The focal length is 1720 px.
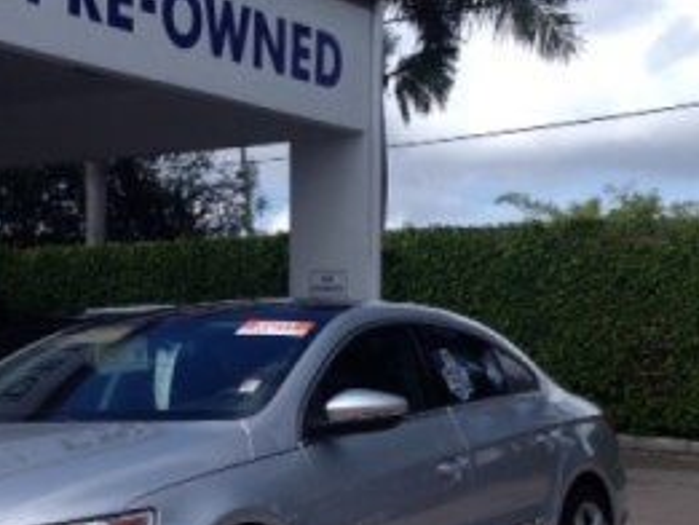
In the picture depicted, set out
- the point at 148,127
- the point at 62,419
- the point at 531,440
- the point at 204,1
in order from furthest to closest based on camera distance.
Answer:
the point at 148,127, the point at 204,1, the point at 531,440, the point at 62,419

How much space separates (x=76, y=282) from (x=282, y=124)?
910 cm

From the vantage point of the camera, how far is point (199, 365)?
6484mm

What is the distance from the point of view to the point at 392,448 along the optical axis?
648 cm

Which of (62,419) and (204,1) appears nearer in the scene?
(62,419)

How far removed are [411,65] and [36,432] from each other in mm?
18162

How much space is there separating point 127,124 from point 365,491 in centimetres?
1180

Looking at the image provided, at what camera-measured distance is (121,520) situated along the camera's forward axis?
5131 mm

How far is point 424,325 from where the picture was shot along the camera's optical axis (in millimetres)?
7385

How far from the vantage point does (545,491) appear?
755 cm

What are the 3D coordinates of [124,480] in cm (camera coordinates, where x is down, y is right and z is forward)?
(68, -69, 529)

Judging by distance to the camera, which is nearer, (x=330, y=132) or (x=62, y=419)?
(x=62, y=419)

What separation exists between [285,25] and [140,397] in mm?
9546

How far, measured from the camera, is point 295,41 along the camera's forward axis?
15674mm

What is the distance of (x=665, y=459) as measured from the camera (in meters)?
18.9

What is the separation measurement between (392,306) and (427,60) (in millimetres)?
16667

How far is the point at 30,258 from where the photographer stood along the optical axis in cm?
2555

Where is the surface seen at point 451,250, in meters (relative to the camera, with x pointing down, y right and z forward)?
(-0.15, 1.21, 21.07)

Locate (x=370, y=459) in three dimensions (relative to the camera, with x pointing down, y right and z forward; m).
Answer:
(0.71, 0.08, 6.31)

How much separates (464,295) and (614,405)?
228cm

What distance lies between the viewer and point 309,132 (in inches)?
656

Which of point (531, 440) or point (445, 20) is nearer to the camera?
point (531, 440)

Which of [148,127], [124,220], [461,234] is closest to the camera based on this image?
[148,127]
